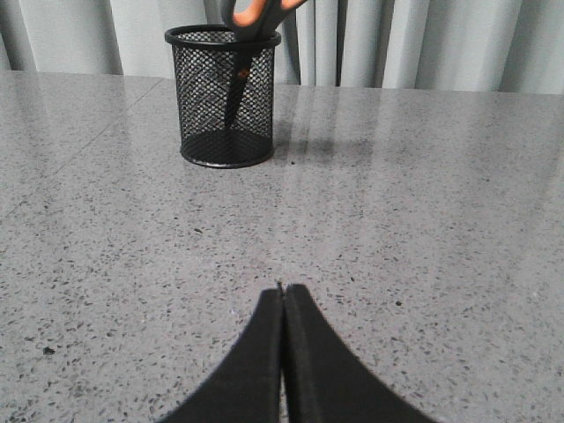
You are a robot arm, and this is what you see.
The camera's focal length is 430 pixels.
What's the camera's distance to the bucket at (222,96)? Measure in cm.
About 32.3cm.
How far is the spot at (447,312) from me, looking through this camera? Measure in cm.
About 21.4cm.
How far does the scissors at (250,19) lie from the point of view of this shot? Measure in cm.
About 28.5cm.
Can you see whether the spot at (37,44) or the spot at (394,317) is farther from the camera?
The spot at (37,44).
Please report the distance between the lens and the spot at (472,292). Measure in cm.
About 22.8cm.
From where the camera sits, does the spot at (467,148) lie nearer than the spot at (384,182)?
Nope.
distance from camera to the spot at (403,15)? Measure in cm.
About 55.1cm.
